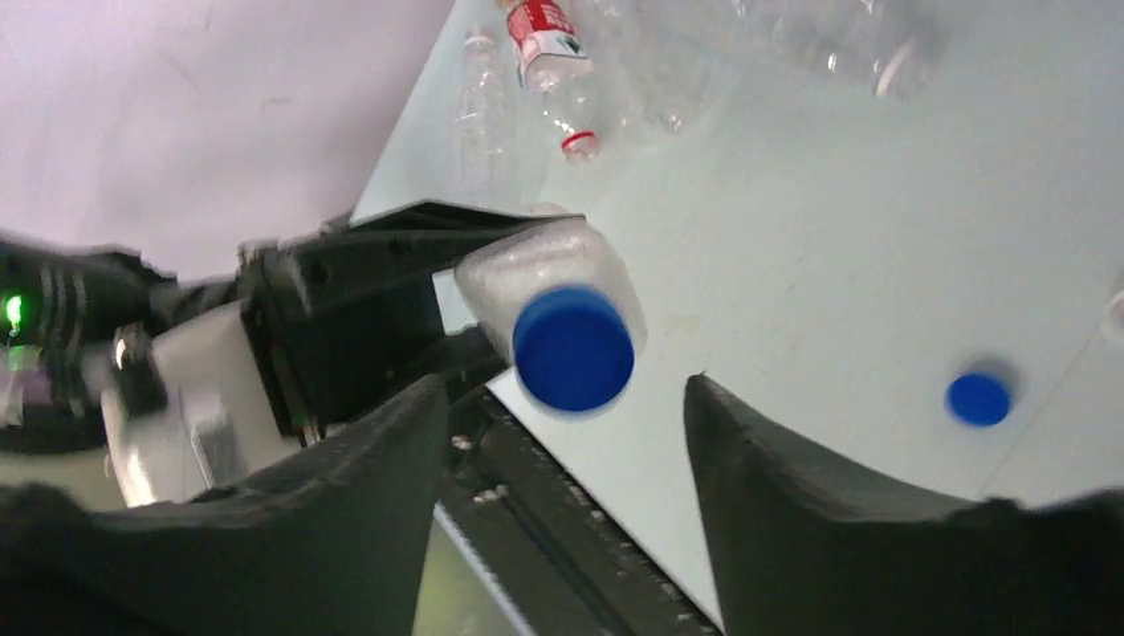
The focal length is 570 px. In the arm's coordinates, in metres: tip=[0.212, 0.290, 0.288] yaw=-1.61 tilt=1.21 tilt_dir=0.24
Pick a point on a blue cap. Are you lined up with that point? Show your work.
Blue cap: pixel (571, 349)
Where the gripper would land if lowered vertically: (564, 387)
Error right in the picture ~ 0.010 m
Error up in the picture ~ 0.007 m
Picture right, in the arm's axes = (cos(yaw), sin(yaw)) = (cos(-1.61), sin(-1.61)) = (-0.039, -0.999)
Picture up, in the arm's axes = (-sin(yaw), cos(yaw)) = (0.999, -0.039)
Move = error right * picture right + error up * picture up = 0.010 * (-0.039, -0.999) + 0.007 * (0.999, -0.039) = (0.007, -0.010) m
New position = tip + move = (0.212, 0.290) + (0.007, -0.010) = (0.219, 0.280) m
Length of the move = sqrt(0.007**2 + (-0.010)**2) = 0.012 m
Lined up (within 0.02 m)? 0.012 < 0.02, so yes
